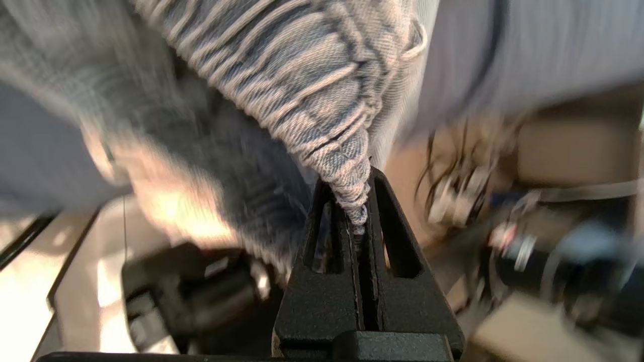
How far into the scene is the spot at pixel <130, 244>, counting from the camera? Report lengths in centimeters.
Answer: 51.2 cm
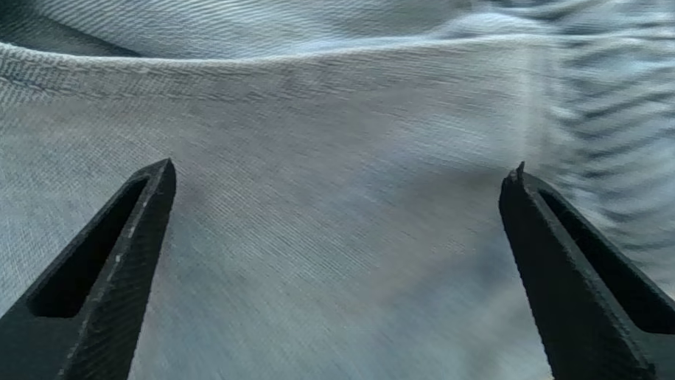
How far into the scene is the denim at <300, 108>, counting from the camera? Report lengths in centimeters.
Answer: 14.6 cm
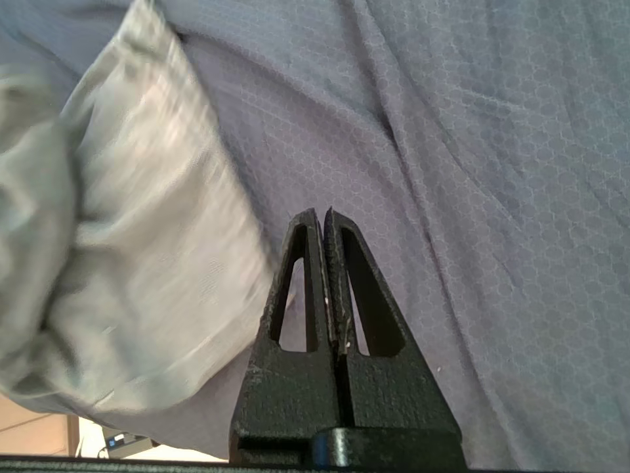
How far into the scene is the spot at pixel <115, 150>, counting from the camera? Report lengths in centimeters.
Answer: 32.4 cm
